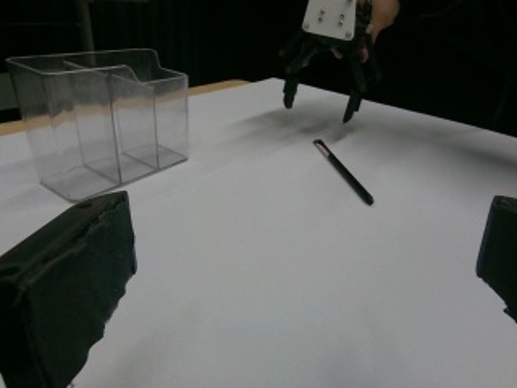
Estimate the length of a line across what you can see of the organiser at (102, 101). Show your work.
Physical size ≈ 13.1 cm
Opposite edges: (26, 130), (185, 119)
Size in pixels = √((185 - 26)² + (130 - 119)²) = 159 px
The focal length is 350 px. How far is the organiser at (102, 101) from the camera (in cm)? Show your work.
Distance from the camera = focal length × physical size / size in pixels = 350 × 13.1 / 159 = 28.8 cm
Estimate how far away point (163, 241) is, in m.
0.251
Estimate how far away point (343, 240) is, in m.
0.272
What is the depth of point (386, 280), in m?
0.236
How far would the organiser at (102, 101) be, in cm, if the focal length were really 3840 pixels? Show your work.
Distance from the camera = focal length × physical size / size in pixels = 3840 × 13.1 / 159 = 316.4 cm
